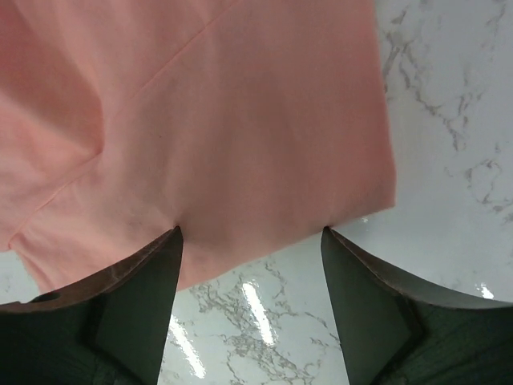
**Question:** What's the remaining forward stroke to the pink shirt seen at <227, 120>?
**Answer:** 29 mm

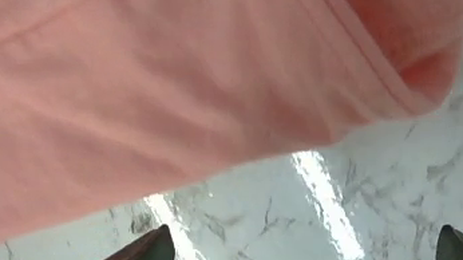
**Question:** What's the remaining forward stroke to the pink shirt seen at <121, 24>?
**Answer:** 77 mm

